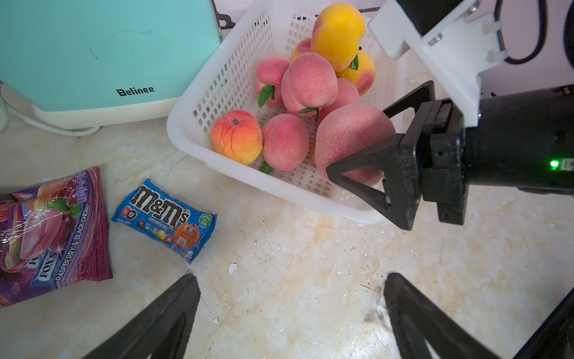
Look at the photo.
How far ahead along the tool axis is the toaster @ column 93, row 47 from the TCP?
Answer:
0.187 meters.
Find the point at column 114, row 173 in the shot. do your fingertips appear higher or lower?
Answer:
Lower.
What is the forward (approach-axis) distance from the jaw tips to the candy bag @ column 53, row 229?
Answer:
0.112 meters.
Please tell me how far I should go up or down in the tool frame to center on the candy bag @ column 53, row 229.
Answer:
Down by 0.068 meters.
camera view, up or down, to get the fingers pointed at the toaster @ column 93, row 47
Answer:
Up.
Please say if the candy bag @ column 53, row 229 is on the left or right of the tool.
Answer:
Left.
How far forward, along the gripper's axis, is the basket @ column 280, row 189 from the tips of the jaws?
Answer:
0.112 meters.
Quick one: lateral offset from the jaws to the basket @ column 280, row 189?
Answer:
Left by 0.009 meters.
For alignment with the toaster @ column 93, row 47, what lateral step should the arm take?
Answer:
Left by 0.210 meters.
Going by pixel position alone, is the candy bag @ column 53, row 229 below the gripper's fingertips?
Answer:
No.
